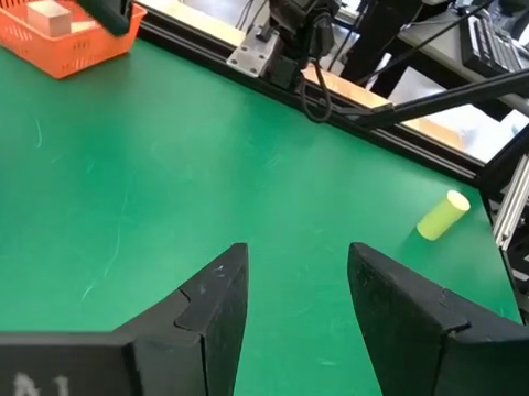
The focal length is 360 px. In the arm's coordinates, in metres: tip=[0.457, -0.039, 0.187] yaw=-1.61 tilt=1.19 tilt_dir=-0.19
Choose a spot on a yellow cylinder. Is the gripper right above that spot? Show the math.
Yellow cylinder: at (452, 208)
Spot straight below the gripper: below the picture
Offset right in the picture ~ 0.258 m
Offset up in the picture ~ 0.224 m
Picture right, in the arm's axes = (cos(yaw), sin(yaw)) = (cos(-1.61), sin(-1.61)) = (-0.039, -0.999)
Picture up, in the arm's axes = (-sin(yaw), cos(yaw)) = (0.999, -0.039)
Move = offset right * picture right + offset up * picture up = 0.258 * (-0.039, -0.999) + 0.224 * (0.999, -0.039) = (0.214, -0.266) m
New position = tip + move = (0.457, -0.039) + (0.214, -0.266) = (0.671, -0.305) m
Distance to move = sqrt(0.214**2 + (-0.266)**2) = 0.341 m
Lined up (within 0.02 m)? 0.341 >= 0.02, so no
